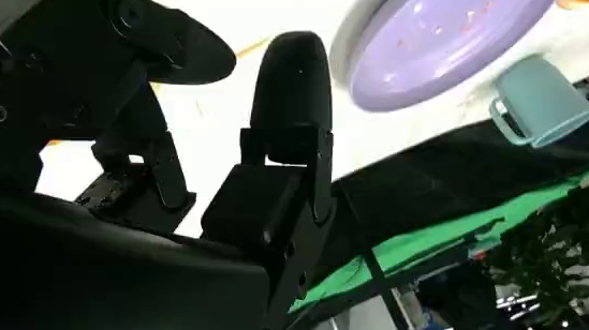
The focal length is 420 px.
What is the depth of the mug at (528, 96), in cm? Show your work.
Actual size ≈ 11.5 cm
Edges: (506, 69), (562, 137)
Size in pixels = √((562 - 506)² + (137 - 69)²) = 88 px
Depth = focal length · actual size / size in pixels = 420 · 11.5 / 88 = 54.9 cm
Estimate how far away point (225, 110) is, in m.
0.35
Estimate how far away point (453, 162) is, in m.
0.96
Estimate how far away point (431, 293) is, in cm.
331.1
